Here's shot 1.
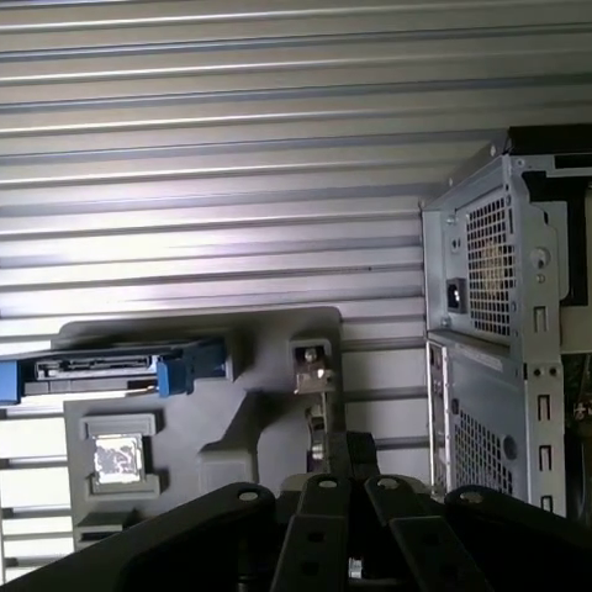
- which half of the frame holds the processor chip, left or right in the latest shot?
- Left.
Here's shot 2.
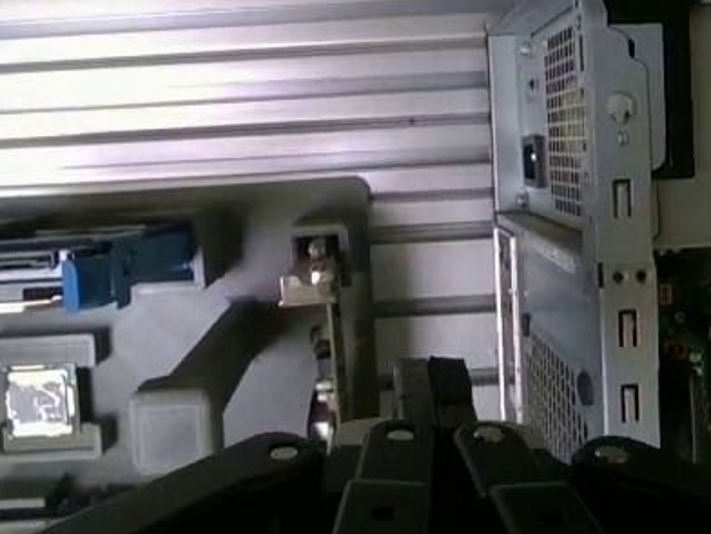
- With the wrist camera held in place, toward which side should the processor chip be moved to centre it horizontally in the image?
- Right.
